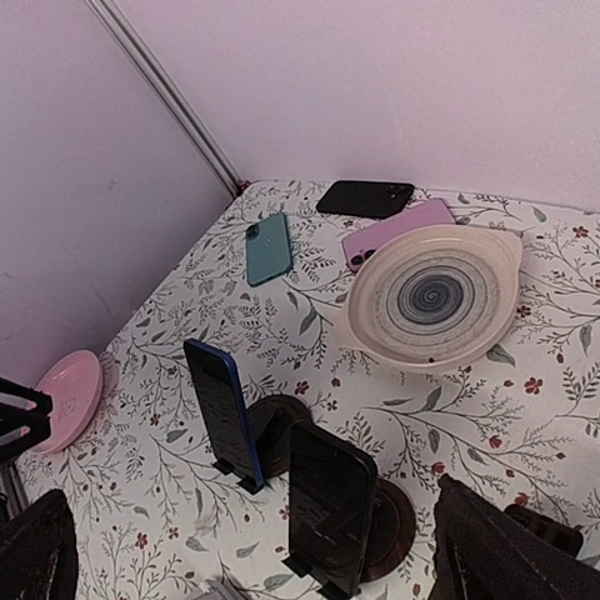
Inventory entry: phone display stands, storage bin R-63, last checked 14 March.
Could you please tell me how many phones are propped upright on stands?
Two phones are propped upright on stands.
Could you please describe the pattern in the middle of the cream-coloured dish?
It has a dark grey spiral swirl in the middle.
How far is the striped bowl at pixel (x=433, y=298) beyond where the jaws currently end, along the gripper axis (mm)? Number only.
311
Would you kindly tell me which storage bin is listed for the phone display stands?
The phone display stands are listed in storage bin R-63.
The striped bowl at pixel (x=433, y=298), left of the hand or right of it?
right
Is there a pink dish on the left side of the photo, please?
Yes, there is.
